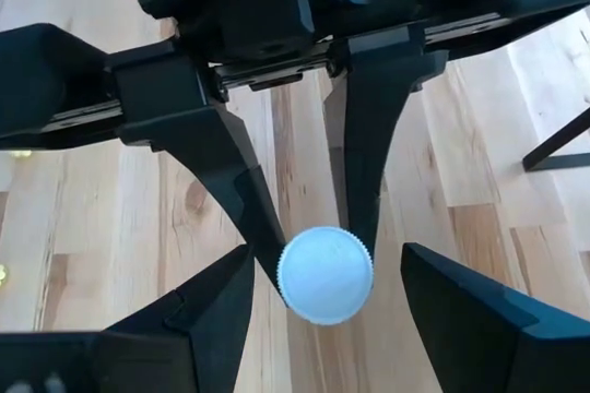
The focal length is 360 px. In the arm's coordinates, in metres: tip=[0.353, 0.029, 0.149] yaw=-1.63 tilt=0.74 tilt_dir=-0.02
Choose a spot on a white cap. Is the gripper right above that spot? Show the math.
White cap: pixel (325, 275)
Going straight down, the gripper lands at: (334, 256)
Offset right in the picture ≈ -0.004 m
Offset up in the picture ≈ -0.008 m
Picture right, in the arm's axes = (cos(yaw), sin(yaw)) = (cos(-1.63), sin(-1.63)) = (-0.059, -0.998)
Picture up, in the arm's axes = (-sin(yaw), cos(yaw)) = (0.998, -0.059)
Move = offset right × picture right + offset up × picture up = -0.004 × (-0.059, -0.998) + (-0.008) × (0.998, -0.059) = (-0.008, 0.004) m
Goal = tip + move = (0.353, 0.029) + (-0.008, 0.004) = (0.345, 0.033) m
Length of the move = √((-0.008)² + 0.004²) = 0.009 m
Lined up (within 0.02 m)? 0.009 < 0.02, so yes
